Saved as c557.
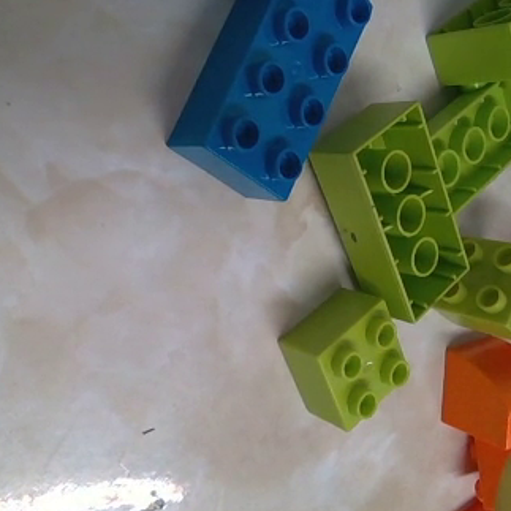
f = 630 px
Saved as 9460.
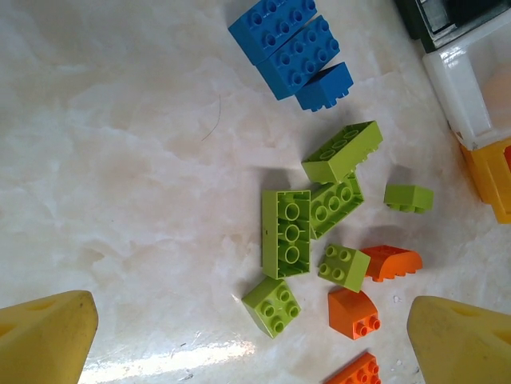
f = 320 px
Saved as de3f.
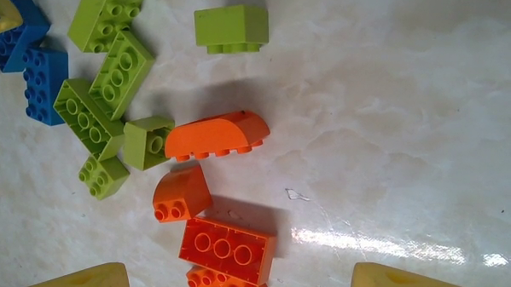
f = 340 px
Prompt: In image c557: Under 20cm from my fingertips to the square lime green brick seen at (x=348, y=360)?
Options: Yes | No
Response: Yes

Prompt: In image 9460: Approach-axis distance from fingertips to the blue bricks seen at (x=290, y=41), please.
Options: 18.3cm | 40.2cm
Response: 18.3cm

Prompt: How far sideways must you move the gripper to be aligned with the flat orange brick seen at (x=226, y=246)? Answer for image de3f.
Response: 0.8cm left

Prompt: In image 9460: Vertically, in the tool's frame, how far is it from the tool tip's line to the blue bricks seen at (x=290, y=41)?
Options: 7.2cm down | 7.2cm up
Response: 7.2cm up

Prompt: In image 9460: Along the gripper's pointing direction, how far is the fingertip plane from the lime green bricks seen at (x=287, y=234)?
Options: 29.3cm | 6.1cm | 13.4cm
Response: 13.4cm

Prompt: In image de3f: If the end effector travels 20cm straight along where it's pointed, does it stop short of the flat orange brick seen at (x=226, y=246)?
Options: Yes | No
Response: No

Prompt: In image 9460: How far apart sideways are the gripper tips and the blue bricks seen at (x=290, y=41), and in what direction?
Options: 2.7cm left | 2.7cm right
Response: 2.7cm right

